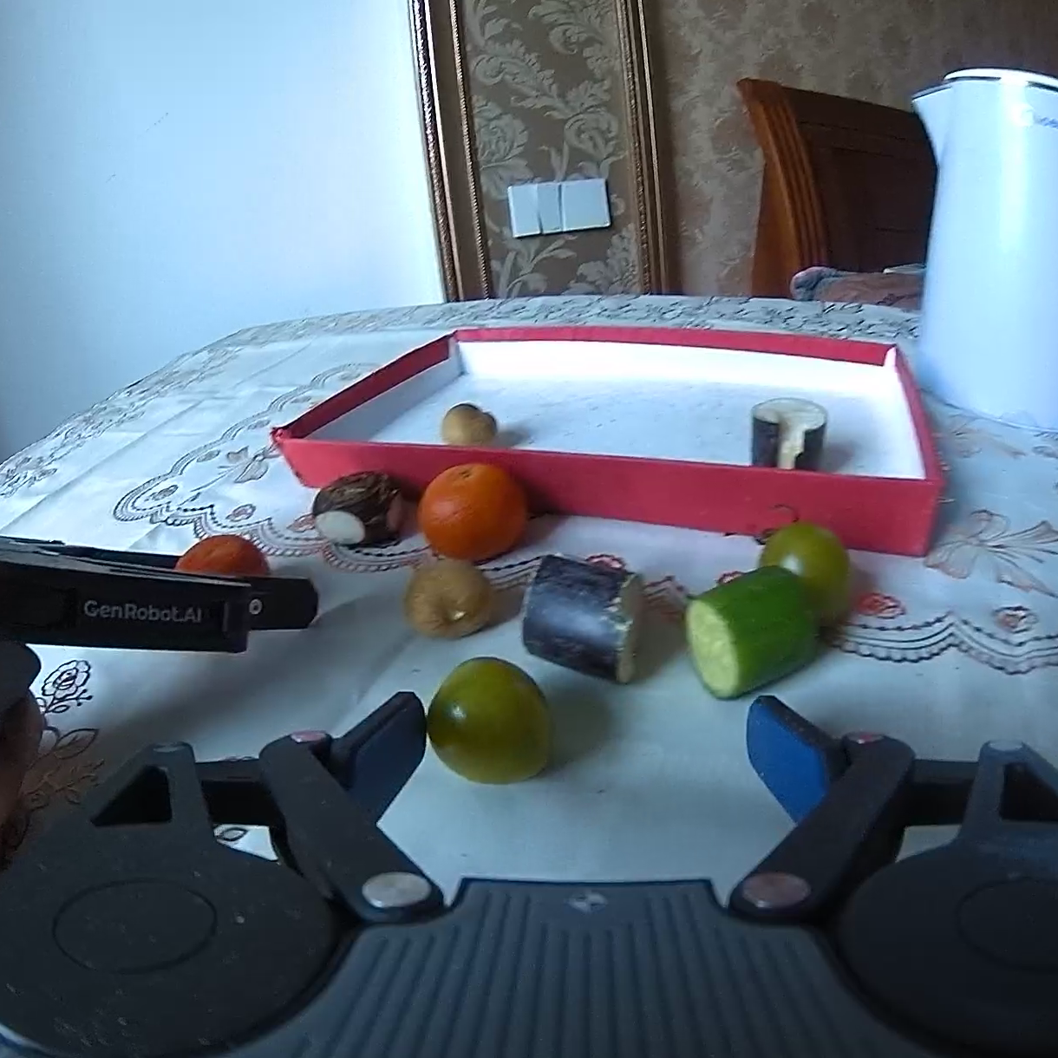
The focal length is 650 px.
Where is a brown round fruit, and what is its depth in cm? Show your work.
Pixel: (450, 598)
Endpoints: (405, 591), (495, 609)
Size in pixels = √((495 − 405)² + (609 − 591)²) = 92 px
Real size ≈ 3.1 cm
Depth = focal length × real size / size in pixels = 650 × 3.1 / 92 = 21.9 cm
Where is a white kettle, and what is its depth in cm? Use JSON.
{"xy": [1039, 258], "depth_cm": 29.2}
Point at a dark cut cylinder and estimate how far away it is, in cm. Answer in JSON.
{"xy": [584, 628], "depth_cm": 18.3}
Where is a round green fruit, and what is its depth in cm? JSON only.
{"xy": [487, 722], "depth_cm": 15.0}
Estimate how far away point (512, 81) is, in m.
0.85
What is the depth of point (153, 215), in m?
0.81
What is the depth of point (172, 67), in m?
0.68
